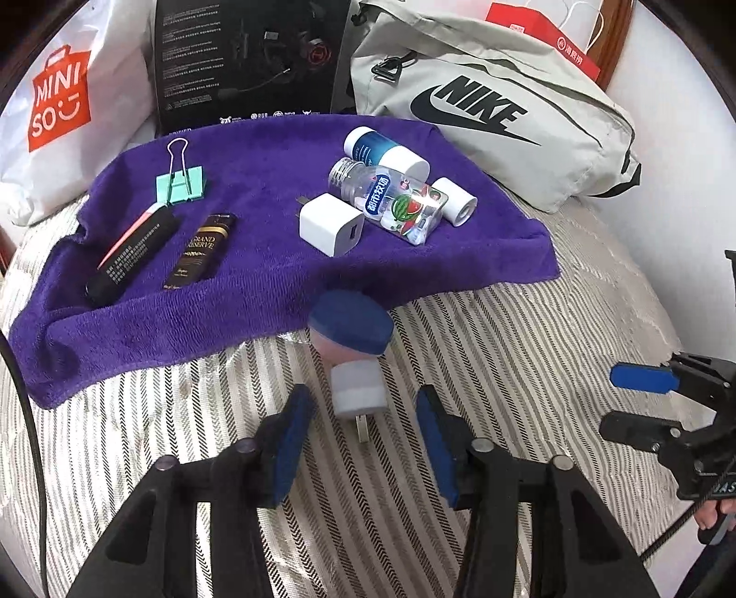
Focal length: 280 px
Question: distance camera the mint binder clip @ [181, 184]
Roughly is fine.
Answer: Looks like 17 cm.

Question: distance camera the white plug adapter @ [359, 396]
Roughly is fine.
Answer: Looks like 11 cm.

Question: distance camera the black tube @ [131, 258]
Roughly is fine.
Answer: Looks like 13 cm.

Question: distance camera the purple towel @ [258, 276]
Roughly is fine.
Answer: Looks like 11 cm.

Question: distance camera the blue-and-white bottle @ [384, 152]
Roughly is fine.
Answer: Looks like 20 cm.

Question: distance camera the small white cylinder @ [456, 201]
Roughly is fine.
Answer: Looks like 19 cm.

